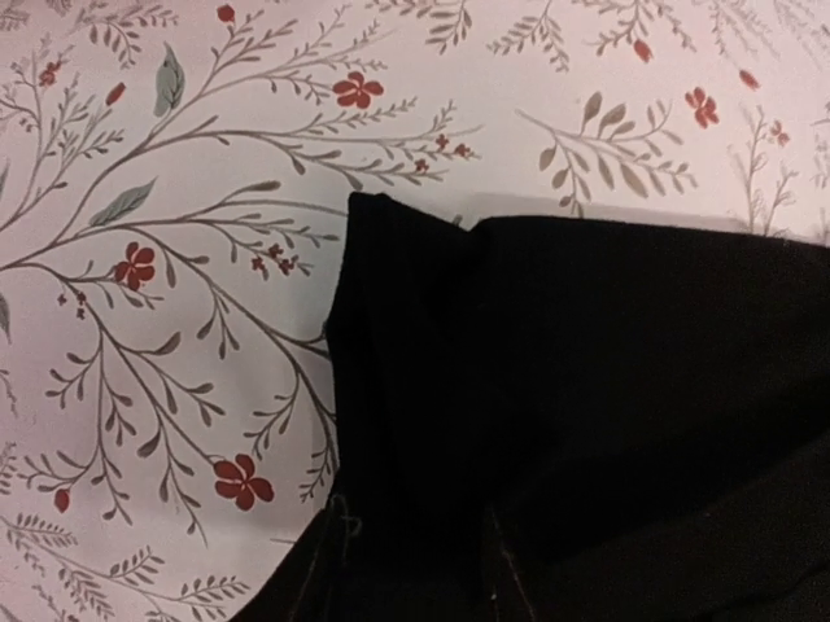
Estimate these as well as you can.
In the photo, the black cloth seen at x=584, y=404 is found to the right of the gripper.
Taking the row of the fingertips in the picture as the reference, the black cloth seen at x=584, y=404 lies above it.
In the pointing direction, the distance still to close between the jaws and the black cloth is 0.032 metres.
